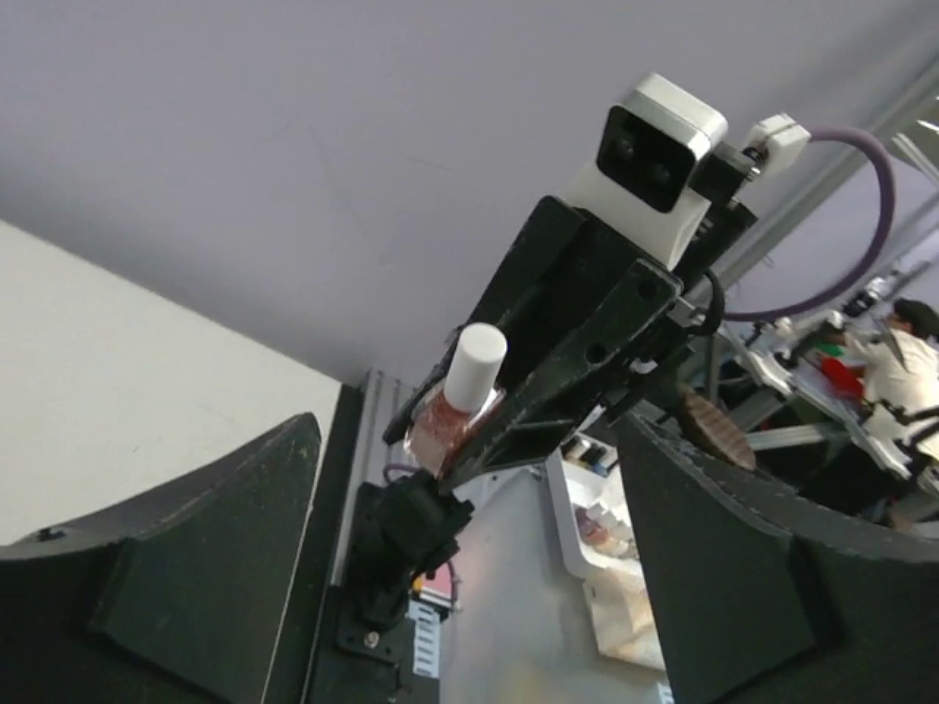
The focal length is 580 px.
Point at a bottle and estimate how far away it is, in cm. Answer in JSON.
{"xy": [464, 396], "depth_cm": 20.3}
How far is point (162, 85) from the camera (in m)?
0.60
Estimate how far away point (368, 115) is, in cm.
62.4
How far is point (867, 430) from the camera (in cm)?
263.2
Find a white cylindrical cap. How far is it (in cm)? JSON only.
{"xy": [480, 345], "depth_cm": 19.3}
